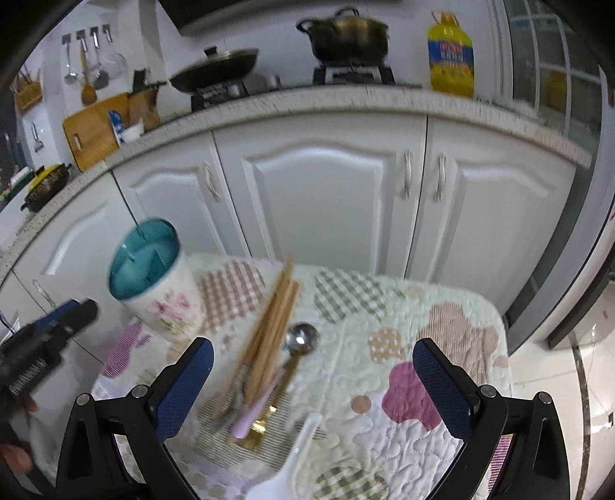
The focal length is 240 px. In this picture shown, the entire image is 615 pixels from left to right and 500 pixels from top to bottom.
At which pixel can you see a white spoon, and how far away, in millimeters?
(292, 465), 177 millimeters

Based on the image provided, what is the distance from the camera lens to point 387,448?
0.18 metres

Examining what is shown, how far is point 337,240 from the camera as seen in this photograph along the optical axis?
0.58 m

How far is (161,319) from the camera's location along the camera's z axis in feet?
0.83

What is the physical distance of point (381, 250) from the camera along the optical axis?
1.897ft

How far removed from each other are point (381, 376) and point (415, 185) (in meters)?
0.38

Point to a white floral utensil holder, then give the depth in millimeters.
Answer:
(165,304), 243 millimeters

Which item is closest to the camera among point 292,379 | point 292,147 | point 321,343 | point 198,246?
point 292,379

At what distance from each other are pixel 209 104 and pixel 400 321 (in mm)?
804

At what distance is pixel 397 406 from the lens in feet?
0.69

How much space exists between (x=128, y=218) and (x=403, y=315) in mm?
873

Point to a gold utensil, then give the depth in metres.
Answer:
(260, 427), 0.207 metres

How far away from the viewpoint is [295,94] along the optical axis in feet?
1.07

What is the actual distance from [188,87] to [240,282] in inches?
27.09

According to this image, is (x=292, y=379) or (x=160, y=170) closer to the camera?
(x=292, y=379)

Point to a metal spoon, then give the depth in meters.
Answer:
(302, 339), 0.267 meters

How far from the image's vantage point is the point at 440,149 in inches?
14.17

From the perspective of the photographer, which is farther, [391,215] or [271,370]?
[391,215]

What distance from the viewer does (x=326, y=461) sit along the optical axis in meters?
0.18

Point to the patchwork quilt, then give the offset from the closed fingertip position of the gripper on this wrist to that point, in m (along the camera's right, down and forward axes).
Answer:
[423,315], offset (0.148, 0.020, 0.153)

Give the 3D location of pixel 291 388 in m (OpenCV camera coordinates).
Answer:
(-0.021, 0.128, 0.241)

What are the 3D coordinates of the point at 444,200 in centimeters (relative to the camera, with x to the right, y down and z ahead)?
(29.2, -15.6, 43.8)
